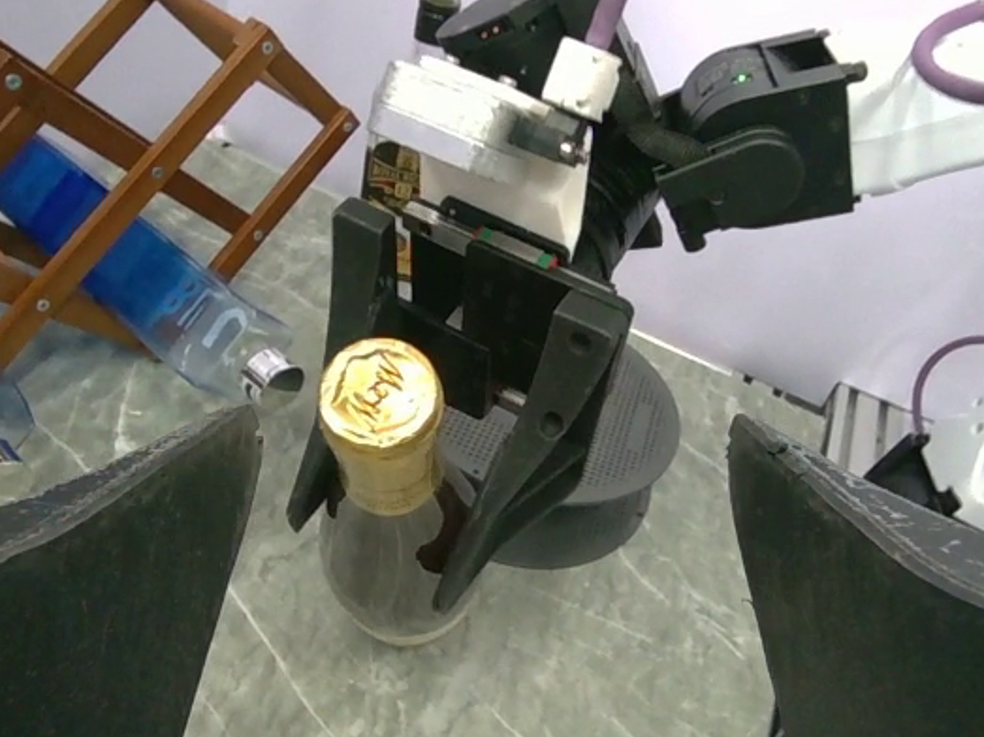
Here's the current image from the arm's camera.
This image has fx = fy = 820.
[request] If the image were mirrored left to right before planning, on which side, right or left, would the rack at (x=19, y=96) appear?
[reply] right
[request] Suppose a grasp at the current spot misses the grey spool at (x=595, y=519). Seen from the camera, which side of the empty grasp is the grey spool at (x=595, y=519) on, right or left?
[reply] right
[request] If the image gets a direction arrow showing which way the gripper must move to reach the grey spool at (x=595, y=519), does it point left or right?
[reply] right
